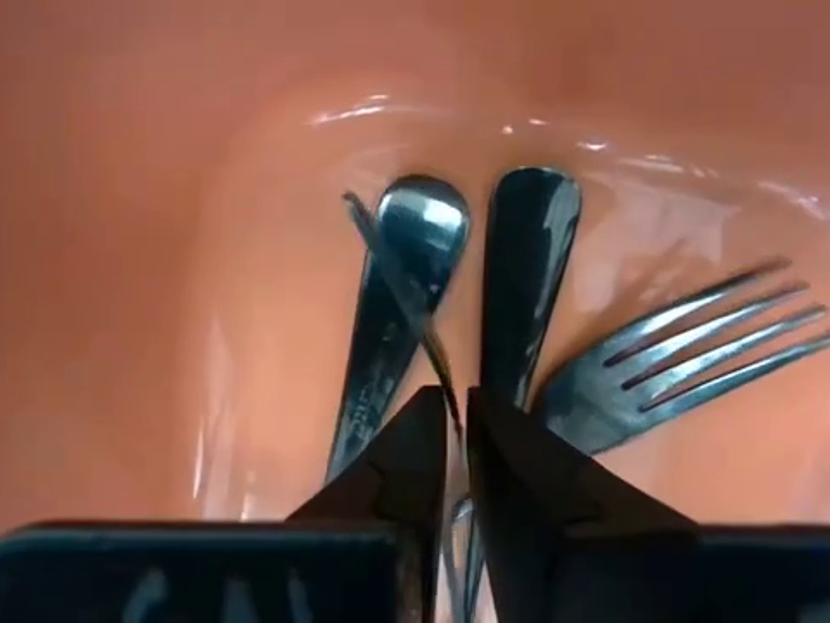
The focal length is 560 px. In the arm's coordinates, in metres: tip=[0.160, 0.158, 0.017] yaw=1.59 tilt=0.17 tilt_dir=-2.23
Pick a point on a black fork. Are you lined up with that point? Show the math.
Black fork: pixel (402, 286)
Going straight down, the gripper lands at: (458, 380)
Offset right in the image ≈ -0.013 m
Offset up in the image ≈ 0.020 m
Image right, in the arm's axes = (cos(yaw), sin(yaw)) = (cos(1.59), sin(1.59)) = (-0.019, 1.000)
Image up, in the arm's axes = (-sin(yaw), cos(yaw)) = (-1.000, -0.019)
Move = offset right × image right + offset up × image up = -0.013 × (-0.019, 1.000) + 0.020 × (-1.000, -0.019) = (-0.020, -0.013) m
New position = tip + move = (0.160, 0.158) + (-0.020, -0.013) = (0.140, 0.145) m
Distance to move = √((-0.020)² + (-0.013)²) = 0.024 m
Lined up (within 0.02 m)? 0.024 ≥ 0.02, so no
